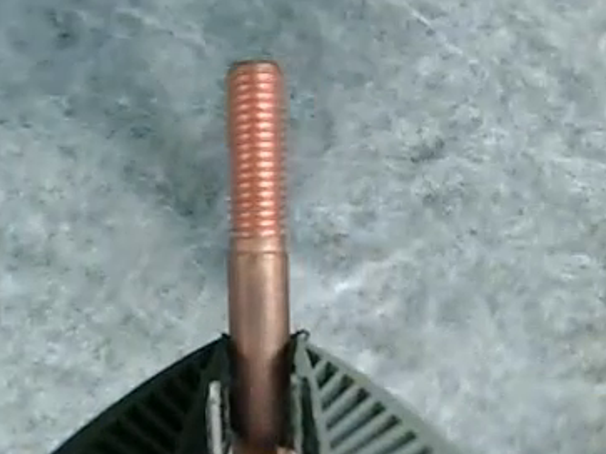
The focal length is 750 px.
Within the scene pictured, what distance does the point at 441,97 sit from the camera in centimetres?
15.4

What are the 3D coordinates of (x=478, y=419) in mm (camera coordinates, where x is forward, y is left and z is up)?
(174, -40, -44)

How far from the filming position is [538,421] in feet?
0.58

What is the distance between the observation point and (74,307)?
15.0 cm

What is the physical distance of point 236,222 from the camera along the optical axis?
0.388 feet

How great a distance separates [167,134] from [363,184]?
0.04m

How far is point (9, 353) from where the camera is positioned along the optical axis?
0.15m

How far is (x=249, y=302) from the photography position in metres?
0.12

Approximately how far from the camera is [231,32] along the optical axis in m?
0.14

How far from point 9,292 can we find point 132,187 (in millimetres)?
33

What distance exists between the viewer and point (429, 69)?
15.2 cm

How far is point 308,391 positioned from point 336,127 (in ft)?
0.20

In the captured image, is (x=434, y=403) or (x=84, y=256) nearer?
(x=84, y=256)

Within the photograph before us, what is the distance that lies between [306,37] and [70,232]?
60 mm

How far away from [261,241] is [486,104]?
6.5cm

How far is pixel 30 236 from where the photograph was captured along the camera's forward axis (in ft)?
0.48

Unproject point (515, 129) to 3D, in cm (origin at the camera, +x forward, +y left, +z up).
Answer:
(15.9, -4.3, 2.0)

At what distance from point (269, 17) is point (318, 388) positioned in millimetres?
72

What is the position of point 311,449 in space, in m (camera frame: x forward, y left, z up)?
(0.102, -0.001, -0.030)

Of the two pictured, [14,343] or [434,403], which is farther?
[434,403]

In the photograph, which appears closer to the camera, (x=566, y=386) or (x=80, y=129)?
(x=80, y=129)
